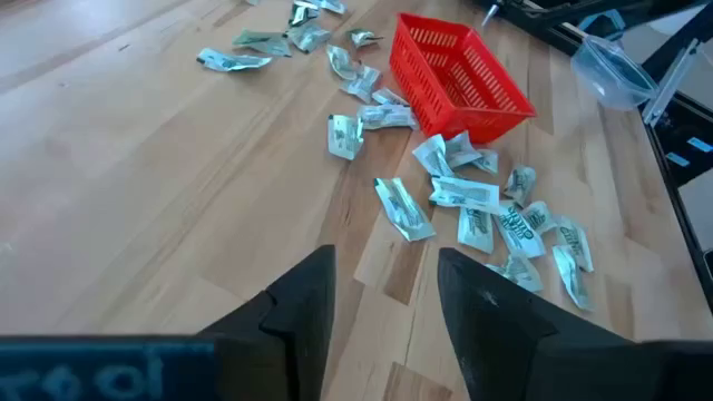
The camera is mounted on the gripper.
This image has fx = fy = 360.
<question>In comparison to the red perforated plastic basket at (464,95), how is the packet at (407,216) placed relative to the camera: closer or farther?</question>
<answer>closer</answer>
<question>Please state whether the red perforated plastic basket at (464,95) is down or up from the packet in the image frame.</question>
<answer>up</answer>
